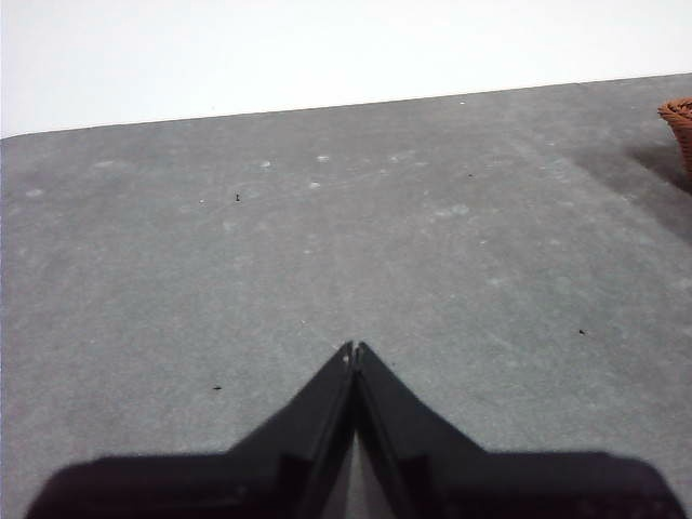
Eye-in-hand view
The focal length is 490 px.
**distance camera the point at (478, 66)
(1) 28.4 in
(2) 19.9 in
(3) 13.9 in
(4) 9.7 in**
(1)

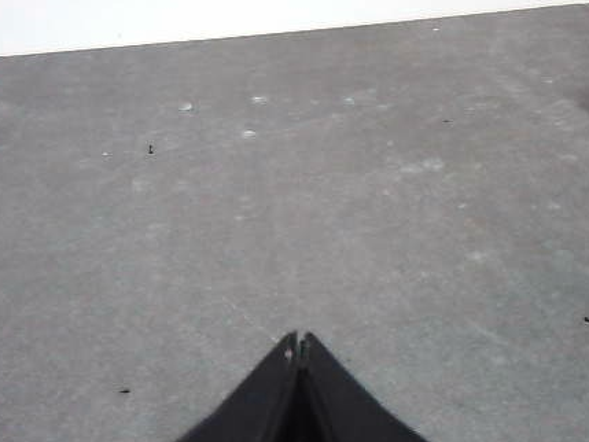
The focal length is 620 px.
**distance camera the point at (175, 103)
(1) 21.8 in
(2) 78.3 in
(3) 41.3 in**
(1)

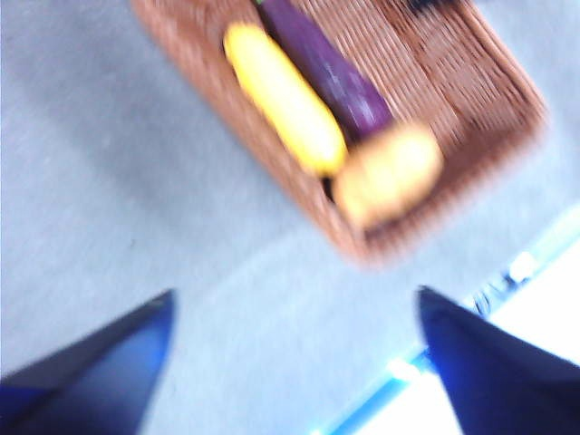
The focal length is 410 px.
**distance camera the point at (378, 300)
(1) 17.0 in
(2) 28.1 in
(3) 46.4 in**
(1)

